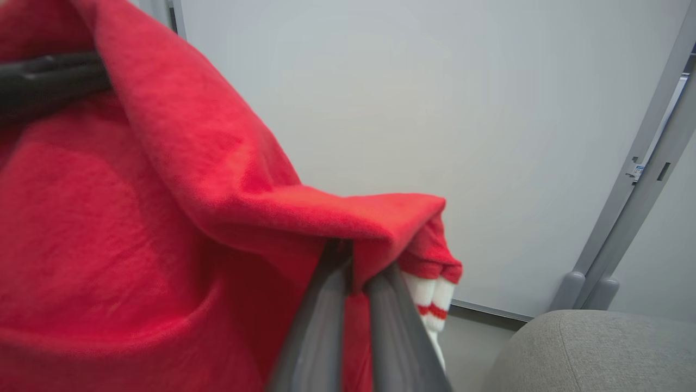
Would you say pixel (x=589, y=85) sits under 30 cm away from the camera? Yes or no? no
